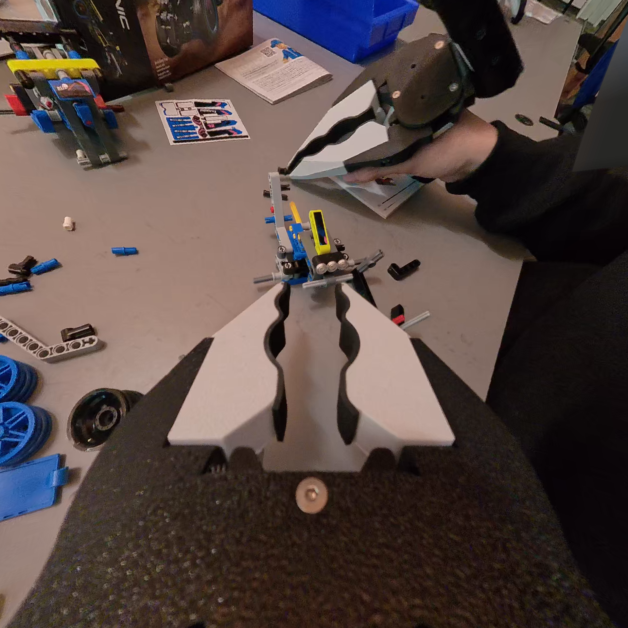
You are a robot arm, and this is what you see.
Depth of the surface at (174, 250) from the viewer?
217 millimetres
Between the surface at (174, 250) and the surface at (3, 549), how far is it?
191 millimetres
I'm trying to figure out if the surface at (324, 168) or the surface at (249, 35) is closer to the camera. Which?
the surface at (324, 168)
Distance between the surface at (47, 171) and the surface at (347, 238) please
269 millimetres
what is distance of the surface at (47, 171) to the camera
228 millimetres
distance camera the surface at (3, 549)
125 millimetres
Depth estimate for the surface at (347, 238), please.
258 millimetres
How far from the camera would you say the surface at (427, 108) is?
201 millimetres
